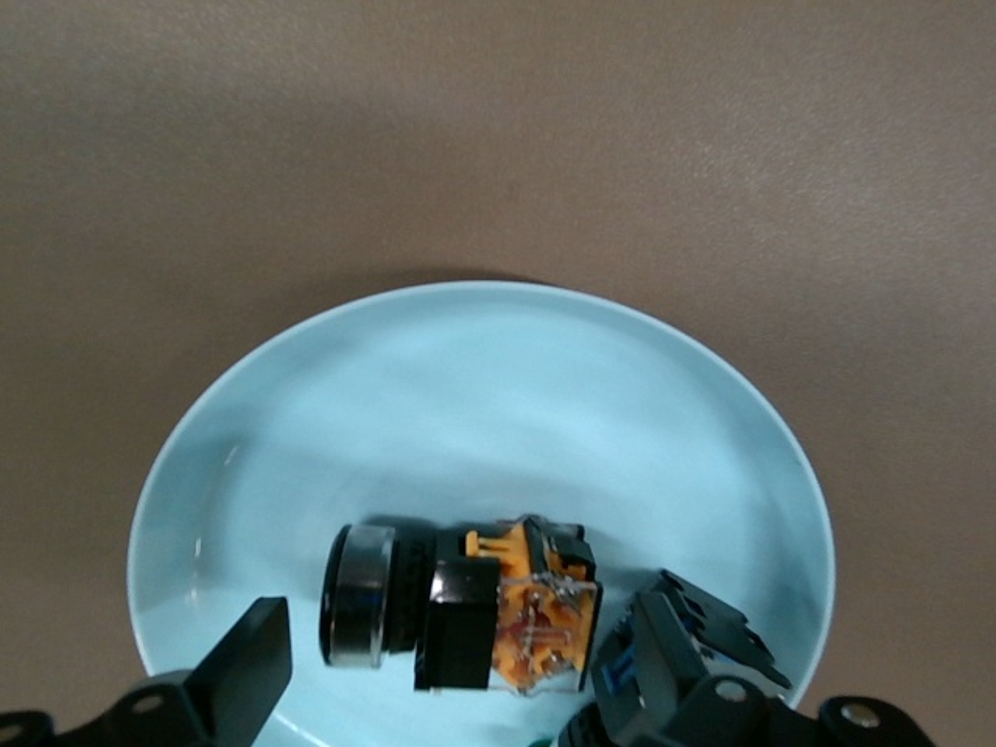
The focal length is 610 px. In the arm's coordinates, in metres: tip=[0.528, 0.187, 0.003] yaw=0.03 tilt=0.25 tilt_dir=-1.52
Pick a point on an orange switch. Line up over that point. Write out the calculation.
Orange switch: at (464, 606)
Spot straight below the gripper: (465, 608)
Offset right in the image: about 0.001 m
Offset up in the image: about 0.014 m
Image right, in the arm's axes = (cos(yaw), sin(yaw)) = (cos(0.03), sin(0.03)) = (1.000, 0.030)
Image up, in the arm's axes = (-sin(yaw), cos(yaw)) = (-0.030, 1.000)
Move = offset right * image right + offset up * image up = 0.001 * (1.000, 0.030) + 0.014 * (-0.030, 1.000) = (0.001, 0.014) m
New position = tip + move = (0.528, 0.187) + (0.001, 0.014) = (0.529, 0.201) m
Distance to move = sqrt(0.001^2 + 0.014^2) = 0.014 m
Already lined up (within 0.02 m)? 0.014 < 0.02, so yes
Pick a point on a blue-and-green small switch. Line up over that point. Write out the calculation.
Blue-and-green small switch: at (735, 635)
Spot straight below the gripper: (465, 608)
Offset right in the image: about 0.074 m
Offset up in the image: about -0.008 m
Image right, in the arm's axes = (cos(yaw), sin(yaw)) = (cos(0.03), sin(0.03)) = (1.000, 0.030)
Image up, in the arm's axes = (-sin(yaw), cos(yaw)) = (-0.030, 1.000)
Move = offset right * image right + offset up * image up = 0.074 * (1.000, 0.030) + (-0.008) * (-0.030, 1.000) = (0.074, -0.006) m
New position = tip + move = (0.528, 0.187) + (0.074, -0.006) = (0.602, 0.181) m
Distance to move = sqrt(0.074^2 + (-0.006)^2) = 0.074 m
Already lined up (within 0.02 m)? 0.074 >= 0.02, so no
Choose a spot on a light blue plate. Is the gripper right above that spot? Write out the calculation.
Light blue plate: at (467, 388)
Spot straight below the gripper: (465, 608)
Offset right in the image: about 0.003 m
Offset up in the image: about 0.060 m
Image right, in the arm's axes = (cos(yaw), sin(yaw)) = (cos(0.03), sin(0.03)) = (1.000, 0.030)
Image up, in the arm's axes = (-sin(yaw), cos(yaw)) = (-0.030, 1.000)
Move = offset right * image right + offset up * image up = 0.003 * (1.000, 0.030) + 0.060 * (-0.030, 1.000) = (0.001, 0.060) m
New position = tip + move = (0.528, 0.187) + (0.001, 0.060) = (0.529, 0.247) m
Distance to move = sqrt(0.001^2 + 0.060^2) = 0.060 m
Lined up (within 0.02 m)? 0.060 >= 0.02, so no
